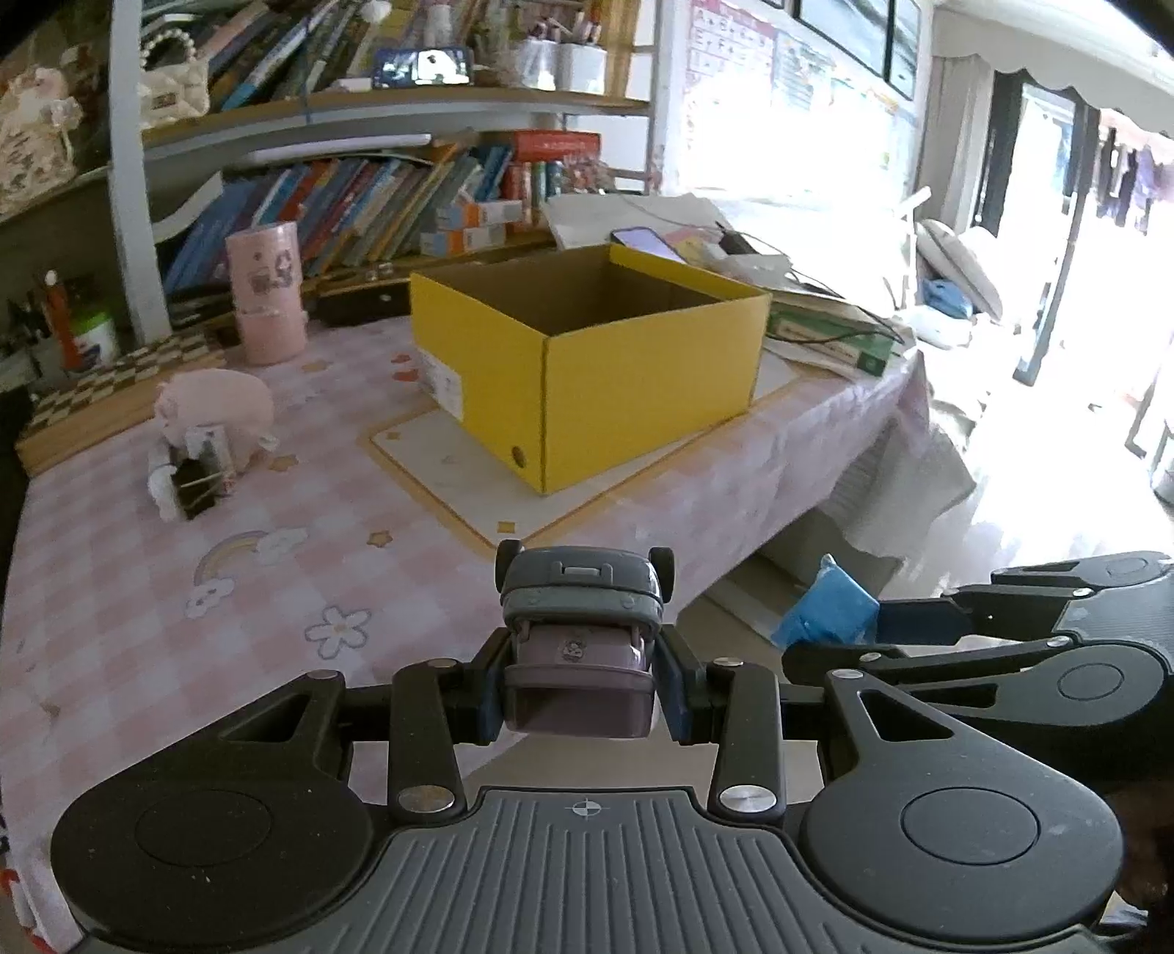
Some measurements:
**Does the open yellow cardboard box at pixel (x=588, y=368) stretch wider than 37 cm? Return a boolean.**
false

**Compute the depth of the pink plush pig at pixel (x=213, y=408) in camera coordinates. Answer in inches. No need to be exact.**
14 in

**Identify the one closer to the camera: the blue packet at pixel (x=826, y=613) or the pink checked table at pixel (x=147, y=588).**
the blue packet

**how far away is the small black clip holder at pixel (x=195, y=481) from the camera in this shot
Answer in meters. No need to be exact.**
0.33 m

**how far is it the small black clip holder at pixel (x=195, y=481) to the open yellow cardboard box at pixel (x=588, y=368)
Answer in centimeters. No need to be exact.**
30 cm

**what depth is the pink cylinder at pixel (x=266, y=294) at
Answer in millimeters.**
515 mm

